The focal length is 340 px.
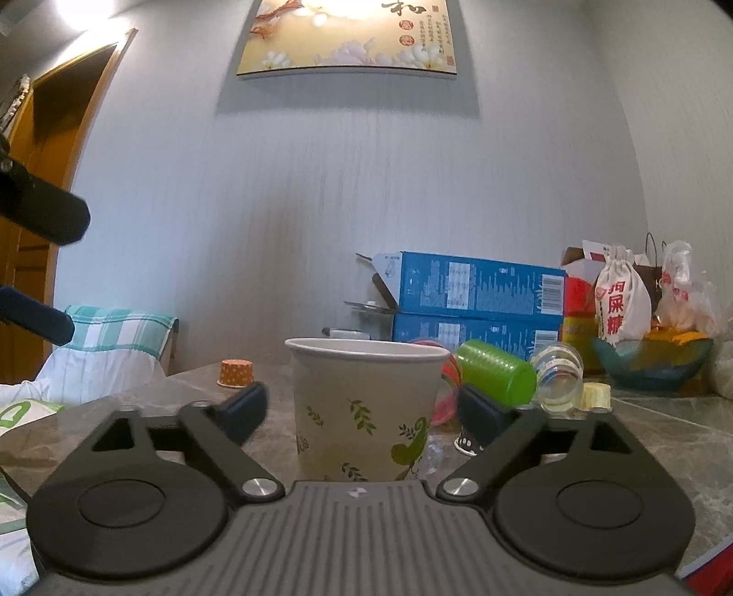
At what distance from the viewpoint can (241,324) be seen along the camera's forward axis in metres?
0.839

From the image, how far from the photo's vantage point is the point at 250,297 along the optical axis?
33.20 inches

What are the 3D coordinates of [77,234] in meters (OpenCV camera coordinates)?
(-0.089, -0.023, 0.076)

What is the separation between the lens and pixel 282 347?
83.2cm

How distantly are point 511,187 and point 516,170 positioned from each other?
2.49 inches

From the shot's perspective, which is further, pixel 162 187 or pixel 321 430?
pixel 162 187

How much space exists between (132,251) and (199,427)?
3.441 ft

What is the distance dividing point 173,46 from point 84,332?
1113mm

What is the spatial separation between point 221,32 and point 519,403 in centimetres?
143.5

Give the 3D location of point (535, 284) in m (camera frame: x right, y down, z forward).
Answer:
(0.306, -0.041, 0.559)

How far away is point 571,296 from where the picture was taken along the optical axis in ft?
1.873

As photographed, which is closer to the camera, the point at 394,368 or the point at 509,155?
the point at 394,368

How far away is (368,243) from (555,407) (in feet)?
2.049

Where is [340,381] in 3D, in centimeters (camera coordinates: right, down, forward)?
(-0.9, 2.6, 11.6)

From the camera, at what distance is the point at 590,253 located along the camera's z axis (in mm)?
711

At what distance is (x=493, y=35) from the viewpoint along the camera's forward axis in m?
0.872

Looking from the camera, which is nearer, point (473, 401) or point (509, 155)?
point (473, 401)

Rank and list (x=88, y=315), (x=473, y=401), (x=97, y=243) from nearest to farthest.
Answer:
(x=473, y=401), (x=88, y=315), (x=97, y=243)

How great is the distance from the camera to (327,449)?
12.0 centimetres

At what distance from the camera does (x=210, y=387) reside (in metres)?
0.352

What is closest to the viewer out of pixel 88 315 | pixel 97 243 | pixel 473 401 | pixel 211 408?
pixel 211 408

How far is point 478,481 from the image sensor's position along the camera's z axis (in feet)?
0.192

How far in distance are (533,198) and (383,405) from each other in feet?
3.052
